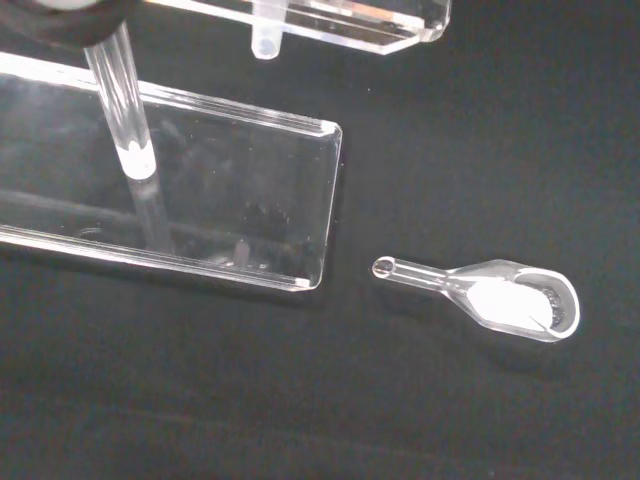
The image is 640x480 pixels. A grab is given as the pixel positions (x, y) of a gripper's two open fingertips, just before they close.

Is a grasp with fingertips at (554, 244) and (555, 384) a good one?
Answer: Yes

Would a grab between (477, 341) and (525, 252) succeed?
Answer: Yes

